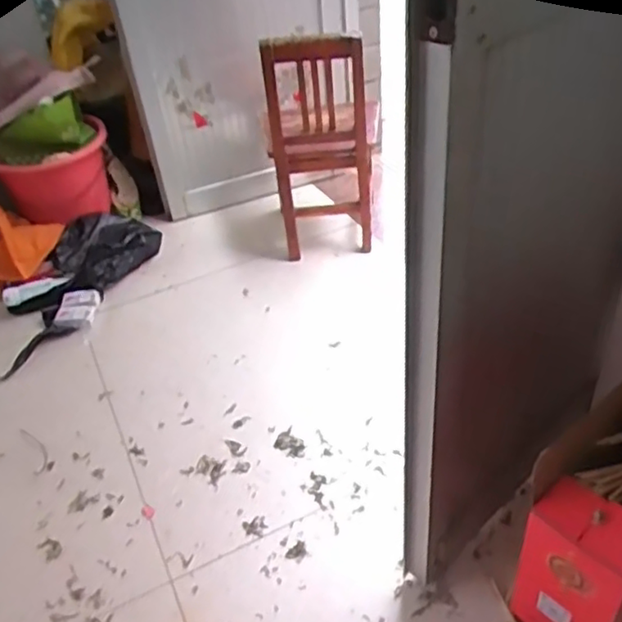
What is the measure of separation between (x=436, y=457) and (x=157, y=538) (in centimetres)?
57.4

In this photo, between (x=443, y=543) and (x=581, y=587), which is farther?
(x=443, y=543)

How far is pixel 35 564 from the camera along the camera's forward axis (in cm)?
112.3

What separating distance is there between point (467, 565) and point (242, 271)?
103.1 centimetres

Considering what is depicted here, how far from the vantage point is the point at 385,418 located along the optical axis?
1319 mm

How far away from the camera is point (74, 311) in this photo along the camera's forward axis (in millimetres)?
1634

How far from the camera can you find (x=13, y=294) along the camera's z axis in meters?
1.631

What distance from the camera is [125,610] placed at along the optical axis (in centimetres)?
104.0

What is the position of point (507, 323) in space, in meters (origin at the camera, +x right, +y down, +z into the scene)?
(0.267, 0.017, 0.885)

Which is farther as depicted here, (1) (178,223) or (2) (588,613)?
(1) (178,223)

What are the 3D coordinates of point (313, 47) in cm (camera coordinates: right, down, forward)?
(0.5, -59.2, 146.6)

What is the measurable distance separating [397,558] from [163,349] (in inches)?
30.10

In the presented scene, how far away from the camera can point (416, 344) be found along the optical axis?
0.724 metres

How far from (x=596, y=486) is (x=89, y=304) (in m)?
1.276

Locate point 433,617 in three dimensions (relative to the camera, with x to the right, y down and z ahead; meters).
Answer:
(0.188, 0.470, 1.002)

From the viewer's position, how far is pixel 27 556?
1136 millimetres

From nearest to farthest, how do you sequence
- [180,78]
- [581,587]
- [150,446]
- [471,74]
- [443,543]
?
1. [471,74]
2. [581,587]
3. [443,543]
4. [150,446]
5. [180,78]

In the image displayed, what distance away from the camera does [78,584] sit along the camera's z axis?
107.8cm

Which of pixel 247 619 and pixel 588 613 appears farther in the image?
pixel 247 619

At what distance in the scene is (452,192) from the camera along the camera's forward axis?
59.6cm

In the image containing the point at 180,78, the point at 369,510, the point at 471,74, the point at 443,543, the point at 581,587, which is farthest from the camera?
the point at 180,78

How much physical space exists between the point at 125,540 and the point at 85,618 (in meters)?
0.144

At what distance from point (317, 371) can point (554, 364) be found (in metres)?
0.536
